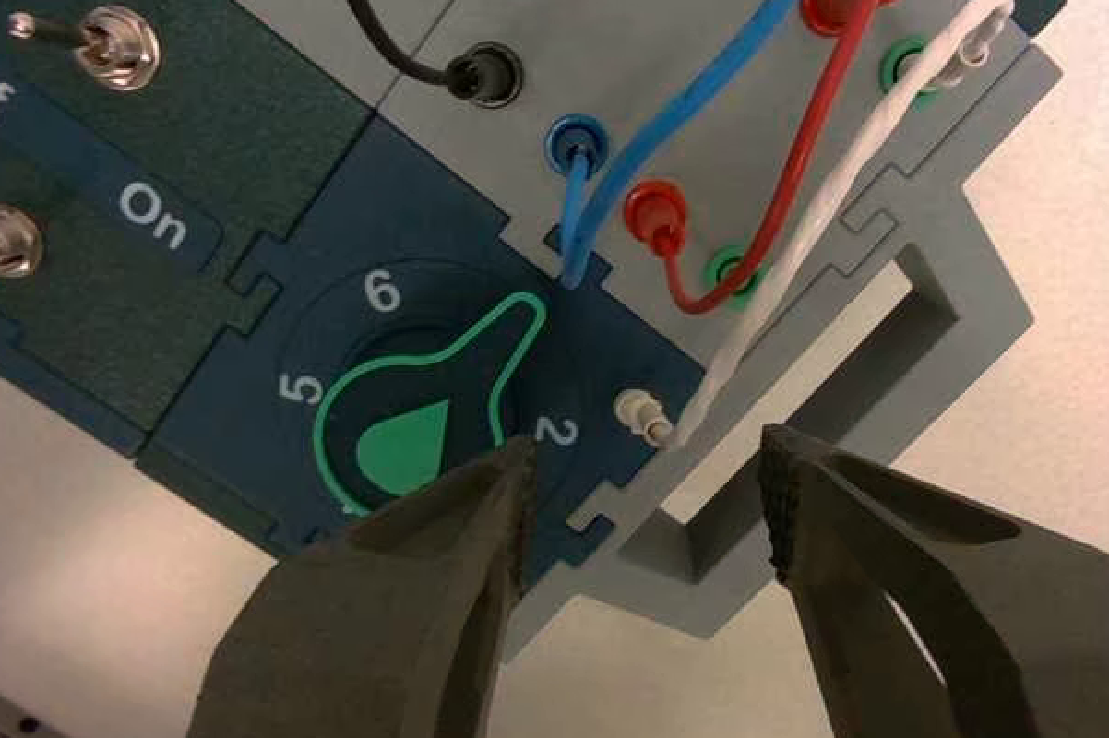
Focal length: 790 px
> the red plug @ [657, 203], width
1.4 cm
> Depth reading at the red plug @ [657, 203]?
16.9 cm
